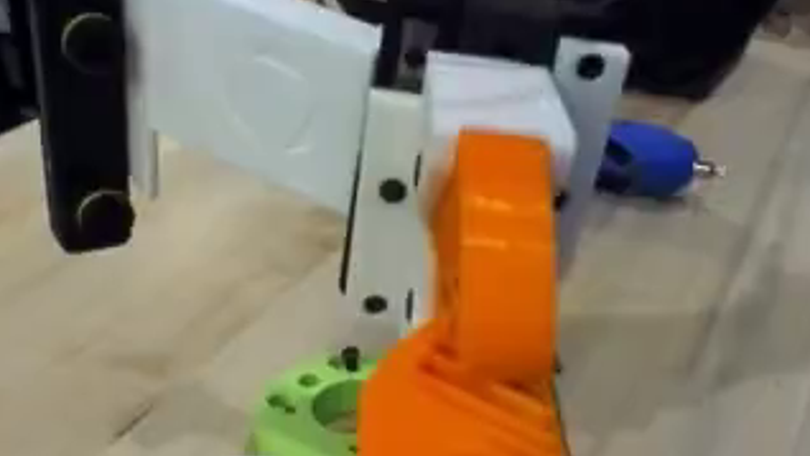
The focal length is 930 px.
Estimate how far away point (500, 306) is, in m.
0.182
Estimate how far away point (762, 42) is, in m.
0.917
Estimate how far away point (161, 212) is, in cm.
60.7
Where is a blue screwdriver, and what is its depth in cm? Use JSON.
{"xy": [653, 161], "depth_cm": 61.1}
